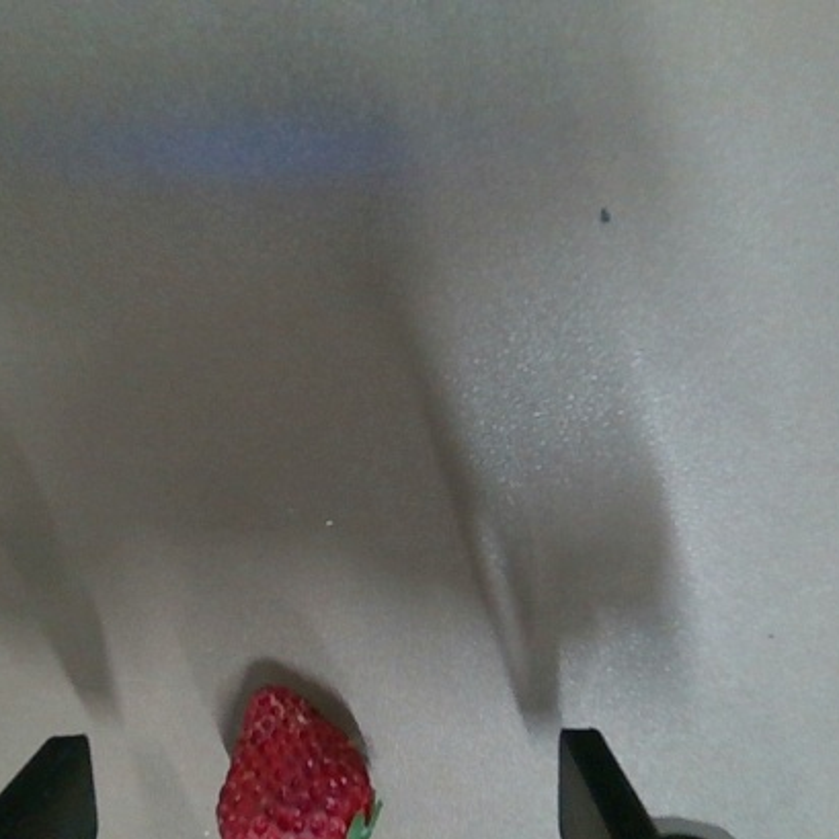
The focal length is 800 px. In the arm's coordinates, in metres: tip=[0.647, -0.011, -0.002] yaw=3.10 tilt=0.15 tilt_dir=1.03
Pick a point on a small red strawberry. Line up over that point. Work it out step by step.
Small red strawberry: at (296, 811)
Where the gripper would land: (328, 784)
Gap right in the picture ≈ -0.003 m
Gap up in the picture ≈ 0.006 m, after correcting for the viewing angle (in raw pixels, the point is below the landing spot)
Picture right, in the arm's axes = (cos(yaw), sin(yaw)) = (cos(3.10), sin(3.10)) = (-0.999, 0.042)
Picture up, in the arm's axes = (-sin(yaw), cos(yaw)) = (-0.042, -0.999)
Move = gap right × picture right + gap up × picture up = -0.003 × (-0.999, 0.042) + 0.006 × (-0.042, -0.999) = (0.003, -0.006) m
Goal = tip + move = (0.647, -0.011) + (0.003, -0.006) = (0.650, -0.017) m
Length of the move = √(0.003² + (-0.006)²) = 0.007 m
Lined up already (within 0.02 m)? 0.007 < 0.02, so yes
